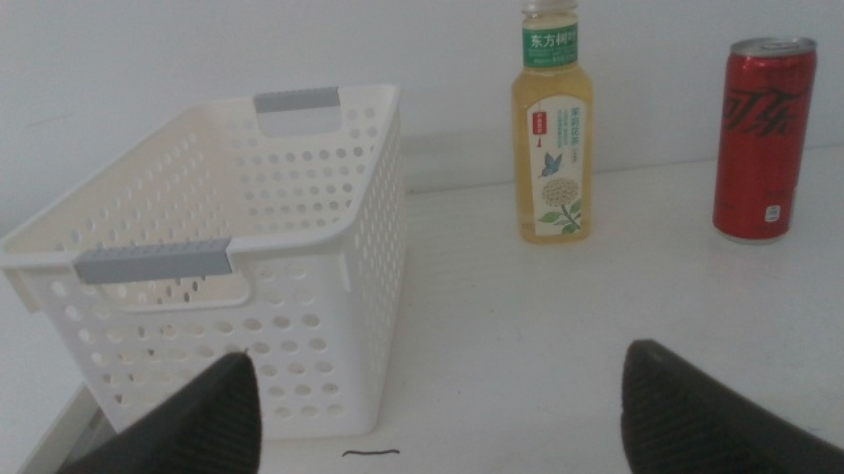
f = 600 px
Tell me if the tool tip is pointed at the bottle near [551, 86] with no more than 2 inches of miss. No.
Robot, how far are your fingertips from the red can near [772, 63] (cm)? Approximately 38.2 centimetres.
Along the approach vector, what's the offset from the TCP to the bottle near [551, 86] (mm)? Approximately 340 millimetres.
